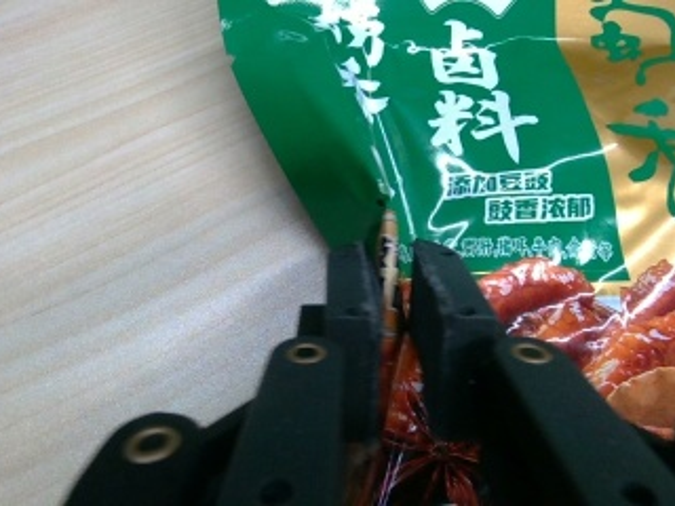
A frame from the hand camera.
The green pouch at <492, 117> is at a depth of 11.4 cm.
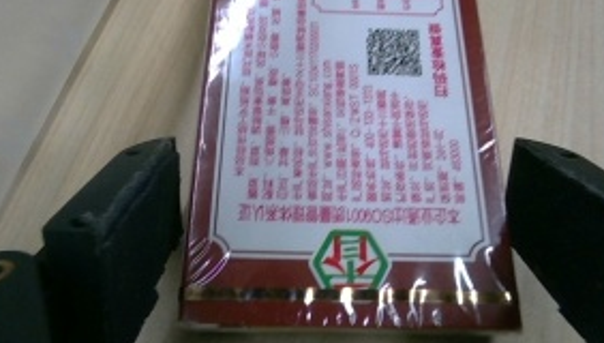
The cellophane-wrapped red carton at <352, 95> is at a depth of 9.2 cm.
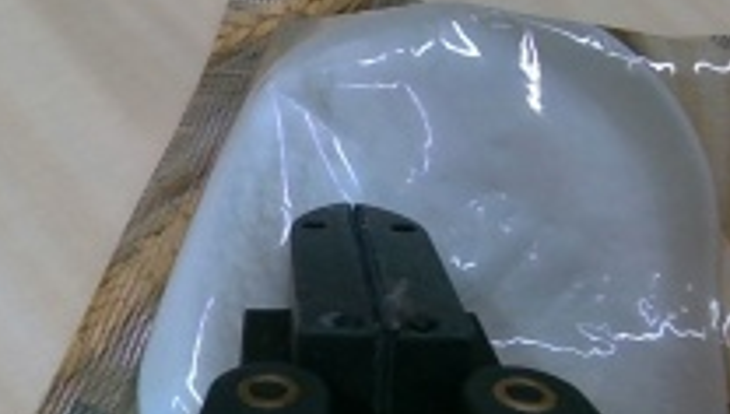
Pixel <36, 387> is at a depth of 12.5 cm.
